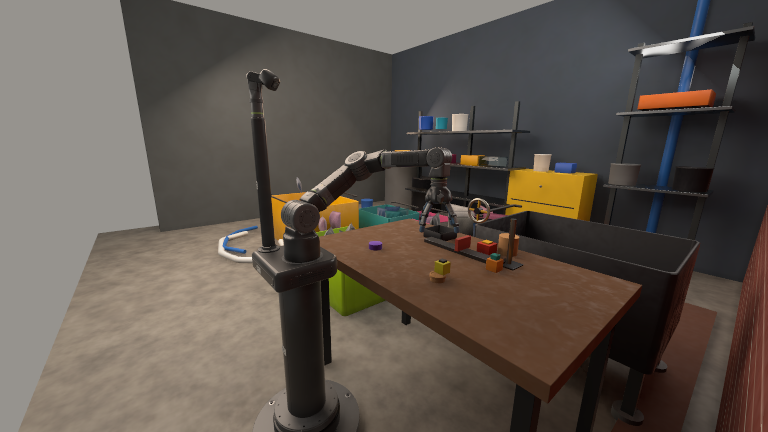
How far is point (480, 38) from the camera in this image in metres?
4.71

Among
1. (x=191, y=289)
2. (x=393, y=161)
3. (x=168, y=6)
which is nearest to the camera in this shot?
(x=393, y=161)

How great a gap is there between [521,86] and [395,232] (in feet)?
12.22

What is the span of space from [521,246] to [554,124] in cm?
316.5

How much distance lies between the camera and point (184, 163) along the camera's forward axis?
4396 millimetres

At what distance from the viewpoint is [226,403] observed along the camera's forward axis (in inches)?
60.12

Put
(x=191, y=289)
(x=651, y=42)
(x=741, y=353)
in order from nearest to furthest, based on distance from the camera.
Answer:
(x=741, y=353)
(x=191, y=289)
(x=651, y=42)

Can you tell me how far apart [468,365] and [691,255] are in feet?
4.08

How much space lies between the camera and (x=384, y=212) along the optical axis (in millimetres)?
4039

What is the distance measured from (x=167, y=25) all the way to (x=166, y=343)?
418.5 centimetres

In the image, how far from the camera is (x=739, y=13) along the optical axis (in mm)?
2728

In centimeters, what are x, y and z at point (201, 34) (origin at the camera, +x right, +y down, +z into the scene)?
(-257.4, -256.0, 423.2)

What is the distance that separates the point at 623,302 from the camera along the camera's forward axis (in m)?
1.02

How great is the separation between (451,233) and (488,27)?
171.26 inches

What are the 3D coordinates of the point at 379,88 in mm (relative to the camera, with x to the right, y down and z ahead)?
(-94, -2659, 6258)

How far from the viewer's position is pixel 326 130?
5695mm

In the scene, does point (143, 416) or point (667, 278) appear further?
point (143, 416)

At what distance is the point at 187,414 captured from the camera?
146.4 cm

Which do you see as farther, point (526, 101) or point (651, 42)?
point (526, 101)

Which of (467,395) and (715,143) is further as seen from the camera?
(715,143)

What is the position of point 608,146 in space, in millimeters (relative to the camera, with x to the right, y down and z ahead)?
(2712, -840, 3625)

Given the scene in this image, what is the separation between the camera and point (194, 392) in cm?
159.2

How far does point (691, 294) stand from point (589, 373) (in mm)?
2383
